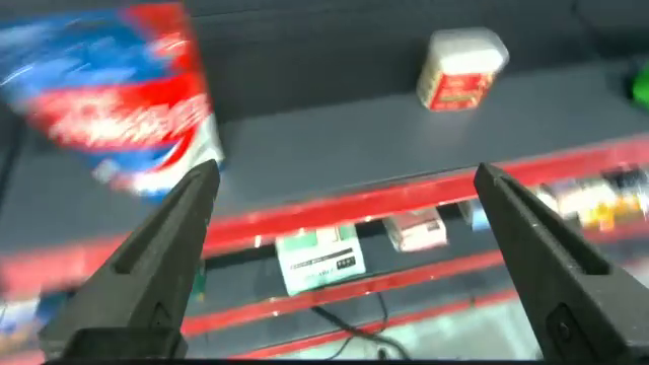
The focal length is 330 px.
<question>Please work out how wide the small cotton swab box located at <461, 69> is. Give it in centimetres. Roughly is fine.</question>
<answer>9cm</answer>
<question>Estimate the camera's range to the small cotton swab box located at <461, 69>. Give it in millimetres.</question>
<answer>386mm</answer>
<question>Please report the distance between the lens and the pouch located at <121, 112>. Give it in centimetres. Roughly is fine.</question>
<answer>29cm</answer>
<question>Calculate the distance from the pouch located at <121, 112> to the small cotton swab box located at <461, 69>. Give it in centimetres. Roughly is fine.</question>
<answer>36cm</answer>
